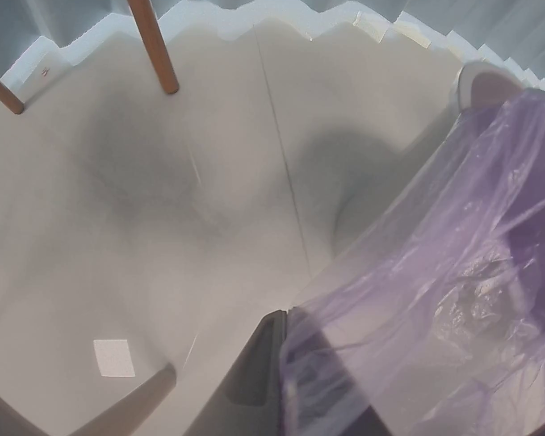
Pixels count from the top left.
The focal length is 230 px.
camera to the point at (301,279) distance pls
Measure in inches. Just the number.
11.9
Say the depth of the point at (134,72). Measure in inches. Just the number.
13.6
Along the viewing direction, how far away is the point at (353,66) (inches)? Just the number.
16.3
What's the z-distance of the point at (219,320) from the camera (inches)? Just the number.
10.9
Estimate the camera's range to the point at (102,85). Measure in inches. Just the number.
13.1
